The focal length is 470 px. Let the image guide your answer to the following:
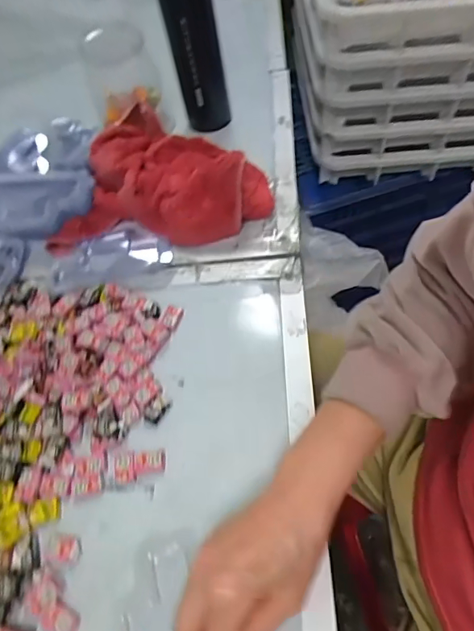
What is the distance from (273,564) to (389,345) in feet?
0.517

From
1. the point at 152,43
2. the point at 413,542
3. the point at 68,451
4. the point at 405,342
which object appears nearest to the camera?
the point at 405,342

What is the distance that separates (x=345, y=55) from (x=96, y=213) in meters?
0.418

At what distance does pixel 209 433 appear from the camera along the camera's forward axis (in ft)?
1.364

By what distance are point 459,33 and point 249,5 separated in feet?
1.251

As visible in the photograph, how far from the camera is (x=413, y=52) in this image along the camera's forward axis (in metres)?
0.663

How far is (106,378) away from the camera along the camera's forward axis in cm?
44.7

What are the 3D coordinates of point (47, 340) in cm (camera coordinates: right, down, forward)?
(-18.9, 2.5, 46.8)

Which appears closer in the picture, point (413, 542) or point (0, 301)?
point (413, 542)

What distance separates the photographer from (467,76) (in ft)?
2.249

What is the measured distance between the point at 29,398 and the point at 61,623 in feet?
0.612

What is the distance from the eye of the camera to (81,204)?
21.70 inches

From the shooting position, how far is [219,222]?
1.698 feet

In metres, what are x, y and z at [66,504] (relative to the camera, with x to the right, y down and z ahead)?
(-0.146, 0.162, 0.401)

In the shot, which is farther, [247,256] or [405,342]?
[247,256]

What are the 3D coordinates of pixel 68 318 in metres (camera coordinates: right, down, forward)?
(-0.175, 0.003, 0.486)

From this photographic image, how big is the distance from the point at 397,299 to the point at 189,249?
0.265 meters

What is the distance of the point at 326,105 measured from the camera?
726mm

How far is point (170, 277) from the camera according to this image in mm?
523

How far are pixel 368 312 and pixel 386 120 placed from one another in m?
0.531

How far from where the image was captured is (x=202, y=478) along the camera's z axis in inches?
15.46

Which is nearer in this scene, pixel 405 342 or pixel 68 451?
pixel 405 342

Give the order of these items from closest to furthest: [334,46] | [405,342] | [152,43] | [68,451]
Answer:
1. [405,342]
2. [68,451]
3. [334,46]
4. [152,43]
